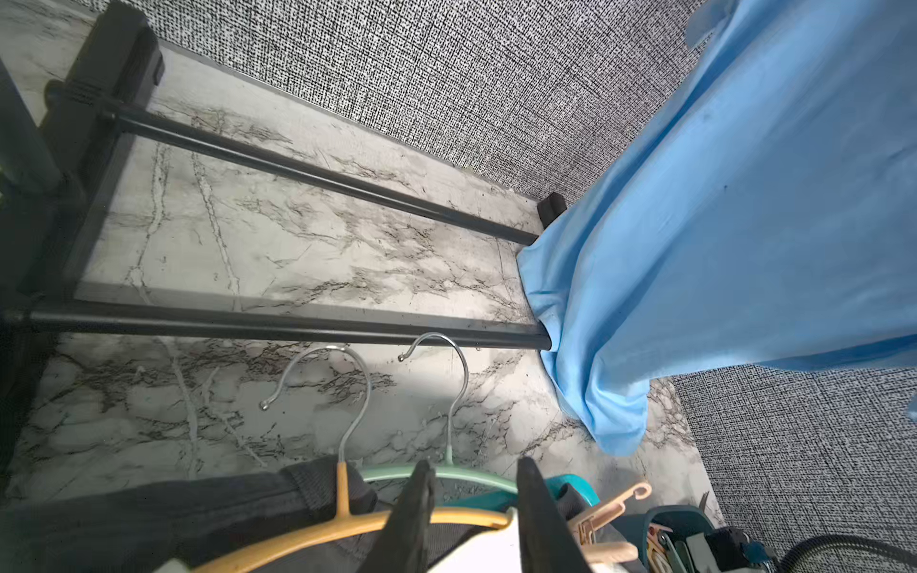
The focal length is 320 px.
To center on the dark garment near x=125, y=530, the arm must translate left.
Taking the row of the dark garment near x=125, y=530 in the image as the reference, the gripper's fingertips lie above it.
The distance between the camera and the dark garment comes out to 4in.
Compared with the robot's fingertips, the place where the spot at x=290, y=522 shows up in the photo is lower.
